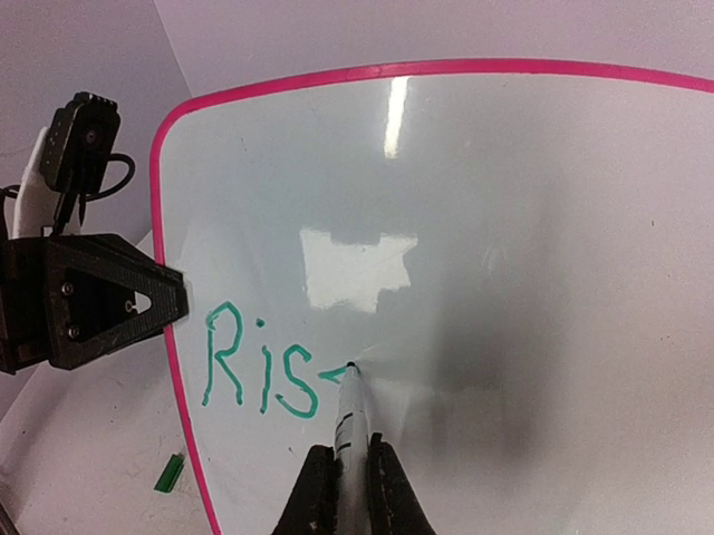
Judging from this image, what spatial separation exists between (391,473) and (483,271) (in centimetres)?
7.4

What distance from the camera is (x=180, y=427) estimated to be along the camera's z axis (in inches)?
13.85

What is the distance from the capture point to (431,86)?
0.379 ft

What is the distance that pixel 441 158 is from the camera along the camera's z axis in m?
0.120

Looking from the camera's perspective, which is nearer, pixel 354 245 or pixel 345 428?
pixel 345 428

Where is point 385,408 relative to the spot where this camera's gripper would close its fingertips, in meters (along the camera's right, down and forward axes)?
(0.012, 0.002, 0.046)

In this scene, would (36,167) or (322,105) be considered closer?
(322,105)

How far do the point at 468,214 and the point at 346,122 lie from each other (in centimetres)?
5.1

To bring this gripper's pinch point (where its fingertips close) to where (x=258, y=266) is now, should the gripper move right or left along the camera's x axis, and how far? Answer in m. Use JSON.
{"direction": "left", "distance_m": 0.036}

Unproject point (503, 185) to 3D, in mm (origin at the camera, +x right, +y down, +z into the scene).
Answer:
(51, -27, 117)

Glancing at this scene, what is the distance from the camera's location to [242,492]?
0.163 metres

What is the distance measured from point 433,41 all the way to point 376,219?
473 millimetres

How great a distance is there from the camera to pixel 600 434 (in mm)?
124

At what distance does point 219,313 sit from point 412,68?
0.118 m

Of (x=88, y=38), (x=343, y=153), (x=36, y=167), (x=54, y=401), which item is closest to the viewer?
(x=343, y=153)

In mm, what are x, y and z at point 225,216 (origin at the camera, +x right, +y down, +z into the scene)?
(-47, -20, 143)

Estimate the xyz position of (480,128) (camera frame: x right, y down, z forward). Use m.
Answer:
(0.043, -0.046, 0.115)

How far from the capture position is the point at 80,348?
0.509ft

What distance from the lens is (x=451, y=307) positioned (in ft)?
0.421

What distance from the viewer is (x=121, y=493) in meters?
0.302

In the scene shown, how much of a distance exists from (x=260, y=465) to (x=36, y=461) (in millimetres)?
435

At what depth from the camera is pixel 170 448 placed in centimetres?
33.5

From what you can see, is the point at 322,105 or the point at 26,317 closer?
the point at 322,105

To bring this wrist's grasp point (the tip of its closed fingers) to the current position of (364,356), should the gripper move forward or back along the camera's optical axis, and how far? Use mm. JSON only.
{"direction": "forward", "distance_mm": 44}

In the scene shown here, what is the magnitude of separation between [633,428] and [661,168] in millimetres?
104

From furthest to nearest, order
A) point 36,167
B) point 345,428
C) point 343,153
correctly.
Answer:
1. point 36,167
2. point 343,153
3. point 345,428

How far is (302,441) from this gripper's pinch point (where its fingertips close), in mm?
63
